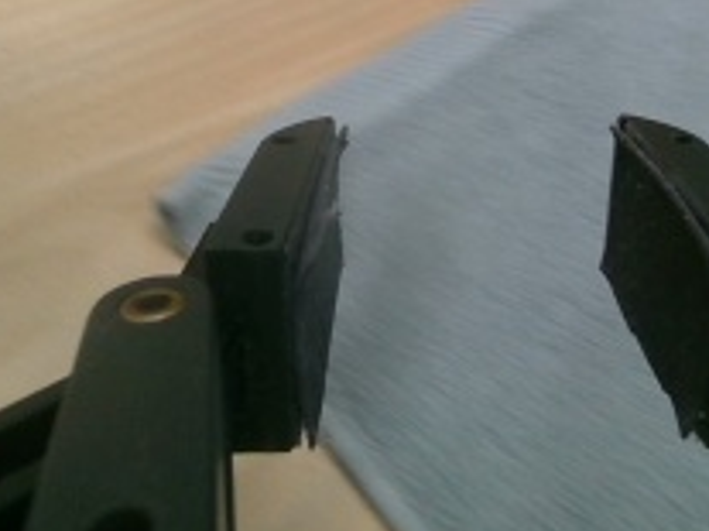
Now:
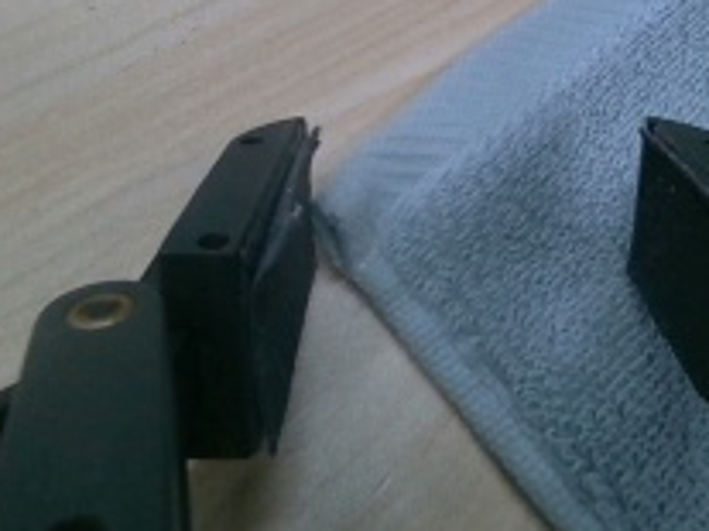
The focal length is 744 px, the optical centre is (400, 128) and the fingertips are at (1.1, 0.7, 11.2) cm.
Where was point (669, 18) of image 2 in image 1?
[435, 89]
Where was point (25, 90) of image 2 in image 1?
out of view
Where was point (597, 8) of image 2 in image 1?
[386, 79]
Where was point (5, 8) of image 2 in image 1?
out of view
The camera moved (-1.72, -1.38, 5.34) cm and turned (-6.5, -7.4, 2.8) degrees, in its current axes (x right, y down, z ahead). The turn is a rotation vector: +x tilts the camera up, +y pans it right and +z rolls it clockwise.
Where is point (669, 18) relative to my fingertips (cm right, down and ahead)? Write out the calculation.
In image 1: (435, 89)
Lens distortion: small
Without the rotation = (435, 89) rotated by (6.5, 7.4, -2.8) degrees = (529, -2)
Shift in x = 529 − 669 = -140 px
Pixels from centre = 529 − 400 = 129 px
Depth = (focal length × move right − pixels from centre × move ahead) ÷ shift = (744 × (-1.72) − 129 × 5.34) ÷ (-140) = (-1279.68 − 688.86) ÷ (-140) = -1968.54 ÷ (-140) = 14.1 cm
Right of the camera = (x − centre x) × depth ÷ focal length = (669 − 400) × 14.1 ÷ 744 = 5.1 cm
Down from the camera = (y − centre y) × depth ÷ focal length = (18 − 128) × 14.1 ÷ 744 = -2.1 cm
From the fingertips = (right, down, depth) − fingertips = (5.1, -2.1, 14.1) − (1.1, 0.7, 11.2) = (4.0, -2.8, 2.9) cm
Would the fingertips close on that exact spot? no
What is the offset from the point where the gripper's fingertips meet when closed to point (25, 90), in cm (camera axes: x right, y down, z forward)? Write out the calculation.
In image 1: out of view, so can't triangulate
Depth ≈ 11.9 cm
Right of the camera = (x − centre x) × depth ÷ focal length = (25 − 400) × 11.9 ÷ 744 = -6.0 cm
Down from the camera = (y − centre y) × depth ÷ focal length = (90 − 128) × 11.9 ÷ 744 = -0.6 cm
From the fingertips = (right, down, depth) − fingertips = (-6.0, -0.6, 11.9) − (1.1, 0.7, 11.2) = (-7.1, -1.3, 0.7) cm
Would the fingertips close on that exact spot? no
